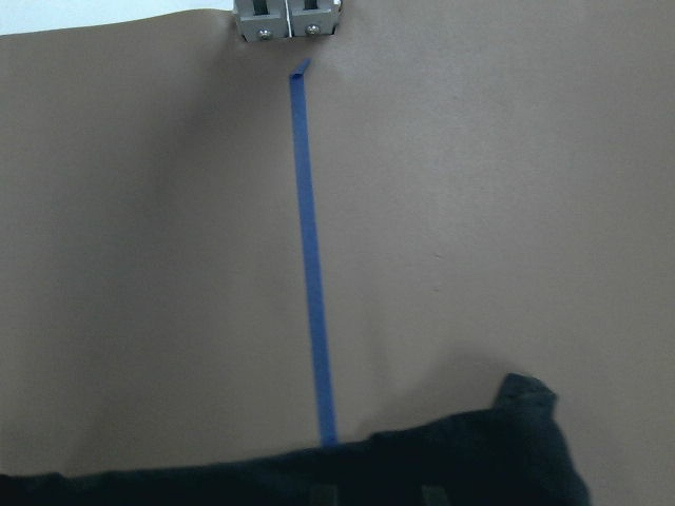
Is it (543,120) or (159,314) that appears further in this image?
(543,120)

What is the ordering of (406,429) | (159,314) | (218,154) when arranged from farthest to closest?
(218,154) → (159,314) → (406,429)

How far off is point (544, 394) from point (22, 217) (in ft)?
1.09

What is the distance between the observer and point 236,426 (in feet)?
0.90

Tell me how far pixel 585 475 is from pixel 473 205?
0.543ft

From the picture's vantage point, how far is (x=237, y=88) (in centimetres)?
33.1

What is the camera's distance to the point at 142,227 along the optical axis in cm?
30.6

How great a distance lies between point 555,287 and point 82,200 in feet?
0.98

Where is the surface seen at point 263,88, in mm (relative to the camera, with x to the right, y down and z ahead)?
(-51, -111, 331)

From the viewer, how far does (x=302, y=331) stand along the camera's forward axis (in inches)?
11.34

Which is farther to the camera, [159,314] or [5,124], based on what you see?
[5,124]

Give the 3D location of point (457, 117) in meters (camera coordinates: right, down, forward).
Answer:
(0.079, -0.089, 0.324)

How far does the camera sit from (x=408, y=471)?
24.4 centimetres

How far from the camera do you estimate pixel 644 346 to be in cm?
28.4

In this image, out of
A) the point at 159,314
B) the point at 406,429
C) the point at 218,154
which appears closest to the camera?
the point at 406,429

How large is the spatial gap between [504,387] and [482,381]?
13 millimetres

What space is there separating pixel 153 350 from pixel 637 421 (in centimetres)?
27.9

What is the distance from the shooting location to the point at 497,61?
1.100 feet

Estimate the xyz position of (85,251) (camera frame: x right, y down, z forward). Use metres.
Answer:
(-0.157, 0.000, 0.302)

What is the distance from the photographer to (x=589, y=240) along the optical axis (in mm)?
302

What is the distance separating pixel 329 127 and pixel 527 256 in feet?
0.50

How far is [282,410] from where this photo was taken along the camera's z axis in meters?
0.28

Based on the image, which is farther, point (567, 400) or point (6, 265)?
point (6, 265)
